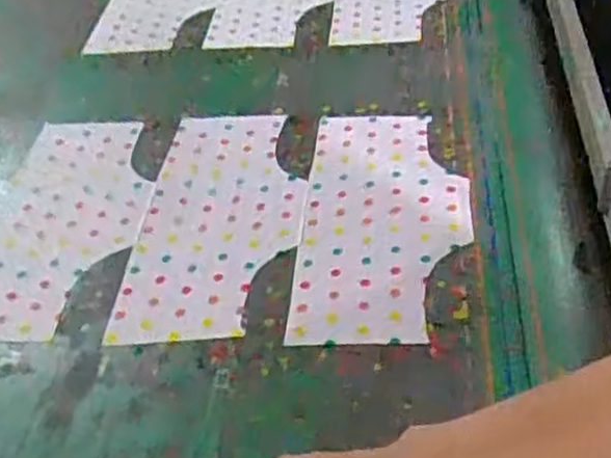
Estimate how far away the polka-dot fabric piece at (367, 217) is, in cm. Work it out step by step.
Endpoints: (378, 116), (378, 345)
Actual size ~ 23.2 cm
Apparent size = 345 - 116 = 229 px
Focal length ~ 800 px
Depth = focal length * actual size / apparent size = 800 * 23.2 / 229 = 81.0 cm
